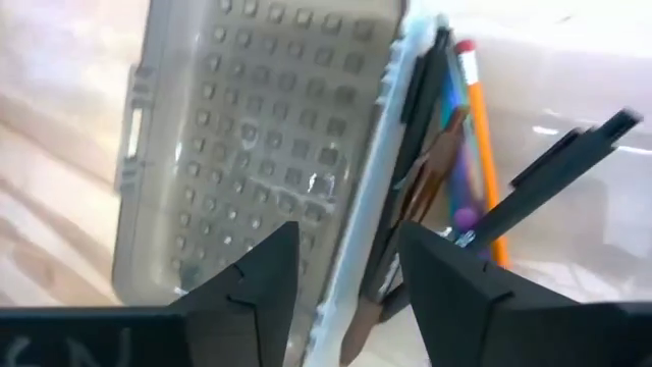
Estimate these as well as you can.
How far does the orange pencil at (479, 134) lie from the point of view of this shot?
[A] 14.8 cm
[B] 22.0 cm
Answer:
[A]
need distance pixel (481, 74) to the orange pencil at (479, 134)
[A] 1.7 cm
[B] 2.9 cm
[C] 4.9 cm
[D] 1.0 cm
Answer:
[B]
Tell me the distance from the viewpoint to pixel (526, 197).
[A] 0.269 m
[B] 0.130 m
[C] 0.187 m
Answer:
[B]
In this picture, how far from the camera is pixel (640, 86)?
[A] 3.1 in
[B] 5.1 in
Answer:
[B]
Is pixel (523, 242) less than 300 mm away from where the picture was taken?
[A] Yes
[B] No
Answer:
[A]
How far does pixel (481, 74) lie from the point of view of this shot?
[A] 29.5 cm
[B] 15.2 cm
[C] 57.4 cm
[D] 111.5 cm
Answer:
[B]
